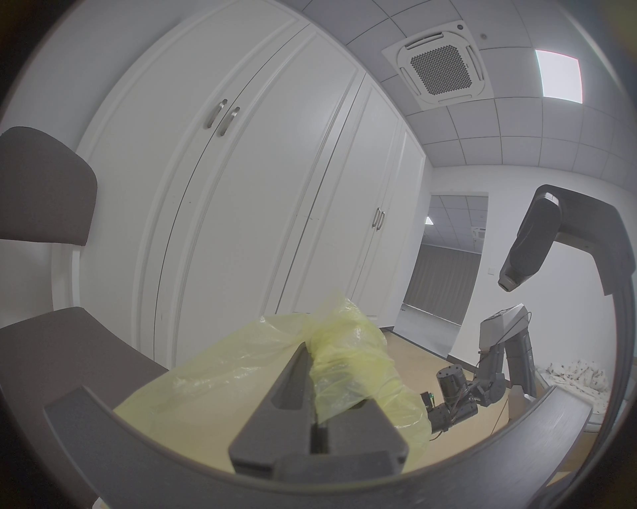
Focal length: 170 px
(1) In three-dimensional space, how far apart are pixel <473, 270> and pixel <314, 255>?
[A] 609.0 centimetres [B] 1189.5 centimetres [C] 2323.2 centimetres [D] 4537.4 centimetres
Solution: [A] 609.0 centimetres
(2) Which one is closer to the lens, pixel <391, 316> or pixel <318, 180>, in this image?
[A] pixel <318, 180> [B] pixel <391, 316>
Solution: [A] pixel <318, 180>
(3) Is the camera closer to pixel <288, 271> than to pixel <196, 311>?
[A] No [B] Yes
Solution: [A] No
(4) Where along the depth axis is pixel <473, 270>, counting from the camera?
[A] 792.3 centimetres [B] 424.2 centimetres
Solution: [B] 424.2 centimetres
